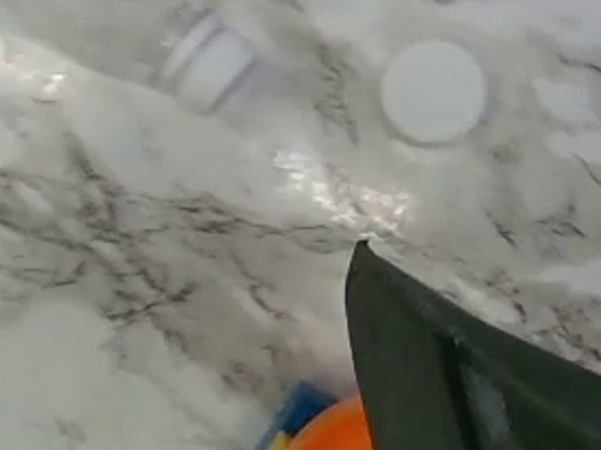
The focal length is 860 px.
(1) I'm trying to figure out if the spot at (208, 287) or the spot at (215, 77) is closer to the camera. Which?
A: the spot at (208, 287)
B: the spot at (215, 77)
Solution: B
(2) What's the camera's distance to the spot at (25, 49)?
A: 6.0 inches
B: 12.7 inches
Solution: B
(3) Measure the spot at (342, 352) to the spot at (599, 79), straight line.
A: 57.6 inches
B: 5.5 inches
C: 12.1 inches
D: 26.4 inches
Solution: B
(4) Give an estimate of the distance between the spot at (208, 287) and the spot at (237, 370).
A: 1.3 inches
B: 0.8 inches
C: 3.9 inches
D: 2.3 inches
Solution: A
